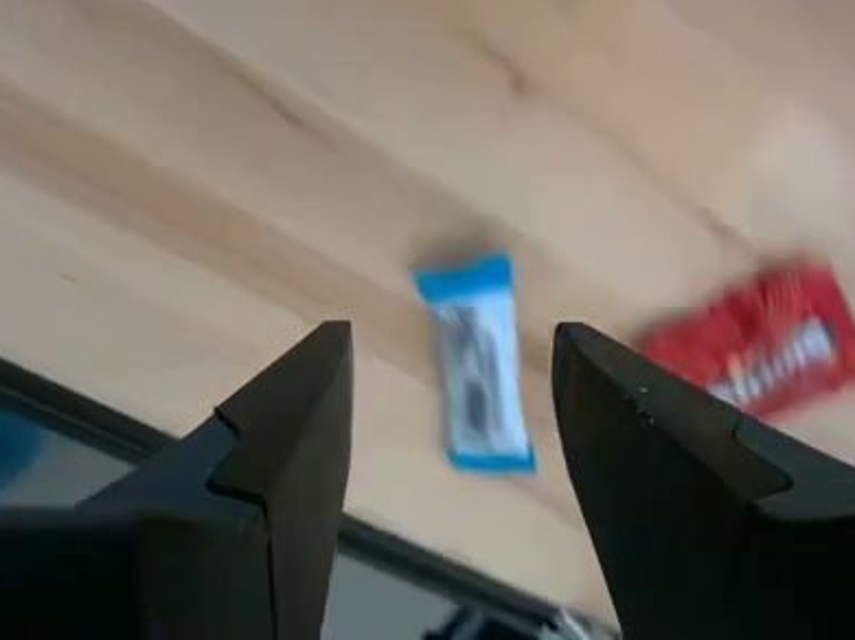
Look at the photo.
From the hand's current position, the red packet is to the right.
The approach-axis offset between the TCP and the red packet is 14 centimeters.
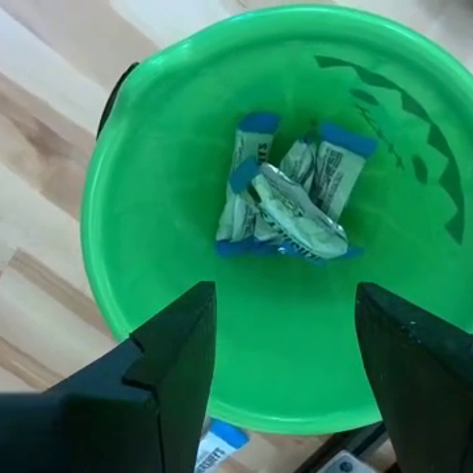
From the hand's current position, the green bucket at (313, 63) is to the right.
The approach-axis offset between the TCP and the green bucket is 9 centimeters.
